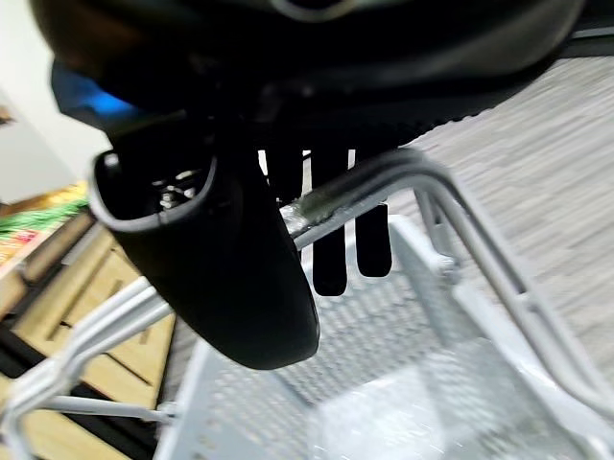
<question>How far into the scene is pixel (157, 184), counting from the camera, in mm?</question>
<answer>~60 mm</answer>
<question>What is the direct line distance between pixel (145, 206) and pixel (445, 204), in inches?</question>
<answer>~4.4 in</answer>
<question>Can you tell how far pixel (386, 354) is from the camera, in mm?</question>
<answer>~394 mm</answer>
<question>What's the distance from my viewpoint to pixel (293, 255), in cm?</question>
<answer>~7.1 cm</answer>
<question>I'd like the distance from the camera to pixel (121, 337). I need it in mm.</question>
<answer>~183 mm</answer>
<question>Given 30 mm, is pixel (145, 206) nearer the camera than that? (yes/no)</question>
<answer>No</answer>
